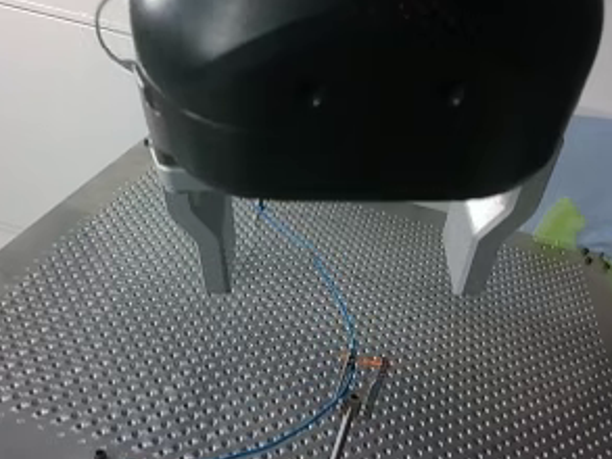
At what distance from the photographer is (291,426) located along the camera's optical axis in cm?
62.2

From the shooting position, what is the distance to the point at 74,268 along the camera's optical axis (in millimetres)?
772

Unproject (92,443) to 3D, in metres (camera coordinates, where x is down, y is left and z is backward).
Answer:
(0.192, 0.191, -0.561)

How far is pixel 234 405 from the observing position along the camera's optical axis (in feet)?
2.070

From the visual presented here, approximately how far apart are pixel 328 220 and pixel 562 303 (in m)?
0.363

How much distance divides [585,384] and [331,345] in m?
0.312

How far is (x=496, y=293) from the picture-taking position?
2.973ft

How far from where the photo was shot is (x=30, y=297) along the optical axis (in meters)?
0.711

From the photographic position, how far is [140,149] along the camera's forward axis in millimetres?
1086

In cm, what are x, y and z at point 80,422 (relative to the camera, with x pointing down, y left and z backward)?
(17.8, 20.8, -57.8)

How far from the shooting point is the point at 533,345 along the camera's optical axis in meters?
0.817

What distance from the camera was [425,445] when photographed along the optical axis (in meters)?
0.633

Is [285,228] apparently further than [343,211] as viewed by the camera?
No

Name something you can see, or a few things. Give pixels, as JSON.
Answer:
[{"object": "cable", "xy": [349, 332]}]

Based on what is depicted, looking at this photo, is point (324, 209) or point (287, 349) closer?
point (287, 349)

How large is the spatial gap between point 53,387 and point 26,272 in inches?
7.58

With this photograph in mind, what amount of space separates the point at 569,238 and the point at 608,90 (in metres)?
0.668

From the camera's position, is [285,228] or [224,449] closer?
[224,449]
